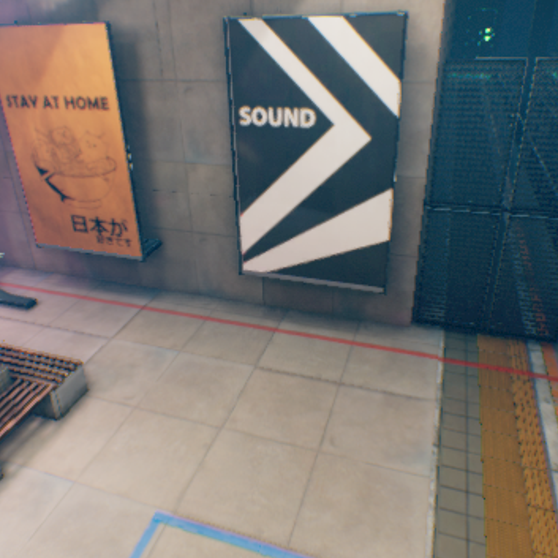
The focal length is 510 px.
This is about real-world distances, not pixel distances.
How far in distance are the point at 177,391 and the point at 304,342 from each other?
2.52m

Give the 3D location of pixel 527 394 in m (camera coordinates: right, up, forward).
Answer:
(3.93, -1.80, 8.30)

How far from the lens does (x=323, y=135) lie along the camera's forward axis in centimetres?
780

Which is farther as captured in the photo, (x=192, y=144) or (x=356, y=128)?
(x=192, y=144)

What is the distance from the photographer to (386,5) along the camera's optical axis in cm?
745

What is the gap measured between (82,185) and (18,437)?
4680mm

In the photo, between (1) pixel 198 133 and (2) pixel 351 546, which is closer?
(2) pixel 351 546

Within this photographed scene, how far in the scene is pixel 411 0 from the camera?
7.32m

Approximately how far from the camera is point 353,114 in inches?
296

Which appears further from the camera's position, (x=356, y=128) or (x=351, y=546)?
(x=356, y=128)

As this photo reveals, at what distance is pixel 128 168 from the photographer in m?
9.20

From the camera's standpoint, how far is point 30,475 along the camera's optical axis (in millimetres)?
7027

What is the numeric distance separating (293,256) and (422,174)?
2605 mm

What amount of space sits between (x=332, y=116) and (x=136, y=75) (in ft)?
13.3

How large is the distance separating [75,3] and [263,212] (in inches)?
205

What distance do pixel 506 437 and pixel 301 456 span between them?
2987 mm

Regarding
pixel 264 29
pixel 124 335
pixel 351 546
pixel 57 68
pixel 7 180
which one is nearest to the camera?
pixel 351 546

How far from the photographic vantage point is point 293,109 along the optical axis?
7.76m

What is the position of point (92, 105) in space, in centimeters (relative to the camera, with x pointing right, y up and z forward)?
(-336, 314, 878)

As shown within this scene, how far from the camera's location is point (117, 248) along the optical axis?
10169 mm

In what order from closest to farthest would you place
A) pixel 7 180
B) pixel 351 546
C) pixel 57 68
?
1. pixel 351 546
2. pixel 57 68
3. pixel 7 180

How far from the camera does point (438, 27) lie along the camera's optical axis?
739cm

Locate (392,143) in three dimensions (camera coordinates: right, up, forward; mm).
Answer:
(1692, 2068, 7544)
